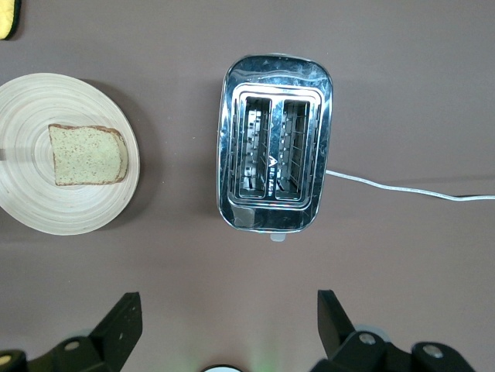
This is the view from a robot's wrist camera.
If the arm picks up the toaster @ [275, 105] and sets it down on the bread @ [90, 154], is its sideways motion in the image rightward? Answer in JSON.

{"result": "no"}

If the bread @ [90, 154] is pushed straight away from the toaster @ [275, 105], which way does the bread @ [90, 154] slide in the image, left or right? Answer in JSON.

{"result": "left"}

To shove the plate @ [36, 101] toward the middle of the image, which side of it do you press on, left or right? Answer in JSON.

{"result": "left"}

